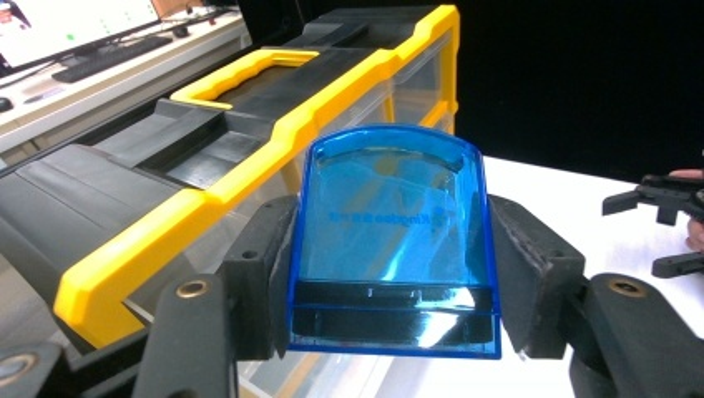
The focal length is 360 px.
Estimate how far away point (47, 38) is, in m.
1.291
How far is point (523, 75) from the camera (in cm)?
78.9
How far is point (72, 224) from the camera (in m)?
0.168
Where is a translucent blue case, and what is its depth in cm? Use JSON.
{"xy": [394, 294], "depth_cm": 8.1}
